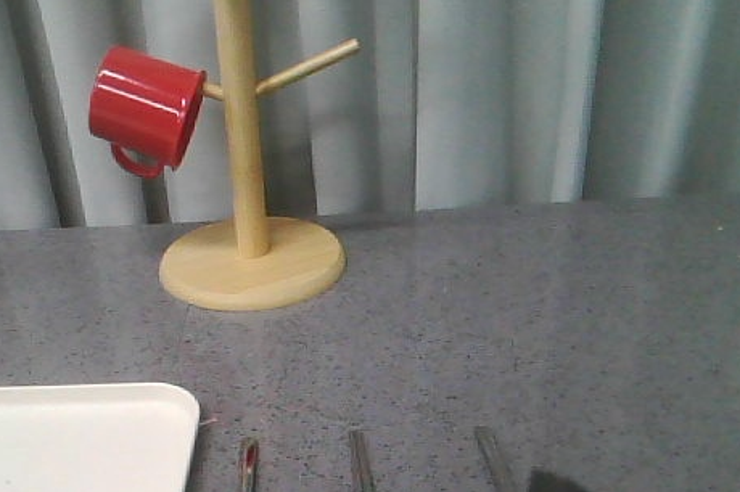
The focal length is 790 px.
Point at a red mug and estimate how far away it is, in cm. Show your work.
Location: (147, 100)
Edge pixels: (91, 99), (192, 130)
Apparent span = sqrt((192 - 91)^2 + (130 - 99)^2) = 106 px
Real span ≈ 7.3 cm
Depth = focal length * real span / apparent span = 790 * 7.3 / 106 = 54.4 cm
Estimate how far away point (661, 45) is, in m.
0.647
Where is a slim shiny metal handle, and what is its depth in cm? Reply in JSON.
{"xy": [250, 447], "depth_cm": 44.6}
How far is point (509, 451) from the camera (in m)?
0.429
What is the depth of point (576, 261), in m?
0.607
